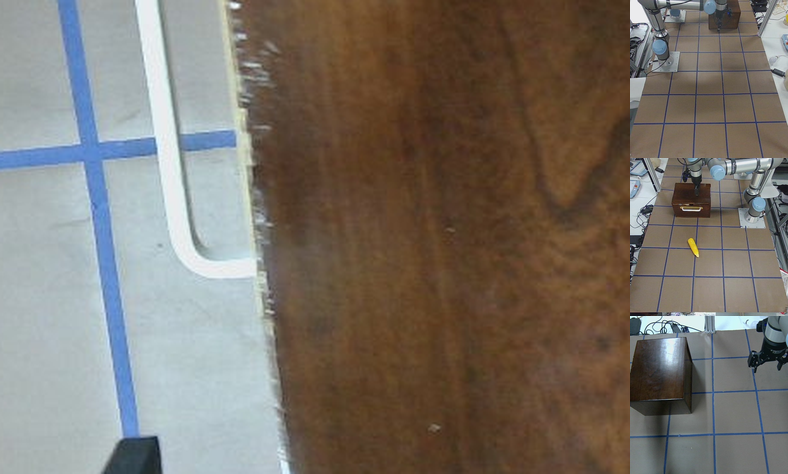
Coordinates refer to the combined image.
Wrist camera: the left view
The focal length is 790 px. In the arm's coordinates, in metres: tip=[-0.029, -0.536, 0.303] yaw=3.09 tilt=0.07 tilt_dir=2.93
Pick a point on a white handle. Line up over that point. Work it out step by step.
White handle: pixel (154, 57)
Going straight down, the gripper lands at: (355, 306)
Offset right in the image ~ -0.092 m
Offset up in the image ~ 0.084 m
Image right, in the arm's axes = (cos(yaw), sin(yaw)) = (cos(3.09), sin(3.09)) = (-0.999, 0.052)
Image up, in the arm's axes = (-sin(yaw), cos(yaw)) = (-0.052, -0.999)
Move = offset right * image right + offset up * image up = -0.092 * (-0.999, 0.052) + 0.084 * (-0.052, -0.999) = (0.088, -0.089) m
Goal = tip + move = (-0.029, -0.536) + (0.088, -0.089) = (0.059, -0.625) m
Distance to move = sqrt(0.088**2 + (-0.089)**2) = 0.125 m
Lined up to begin with (within 0.02 m)? 0.125 >= 0.02, so no
